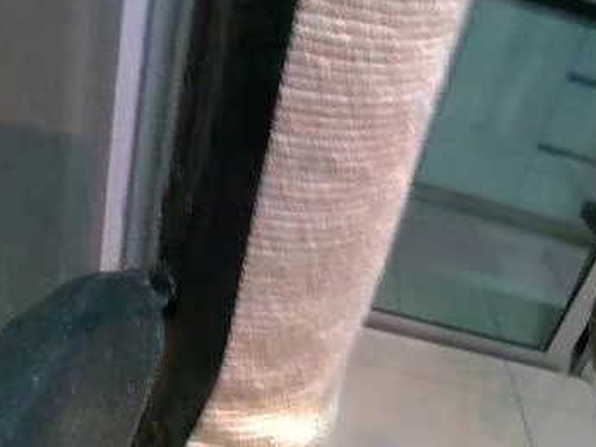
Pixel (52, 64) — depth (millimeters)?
98 mm

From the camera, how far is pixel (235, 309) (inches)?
4.0 in

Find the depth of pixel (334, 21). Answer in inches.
3.2 in

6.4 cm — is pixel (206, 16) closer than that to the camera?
Nope

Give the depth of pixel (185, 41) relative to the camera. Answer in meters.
0.091 m

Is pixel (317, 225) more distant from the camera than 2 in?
Yep

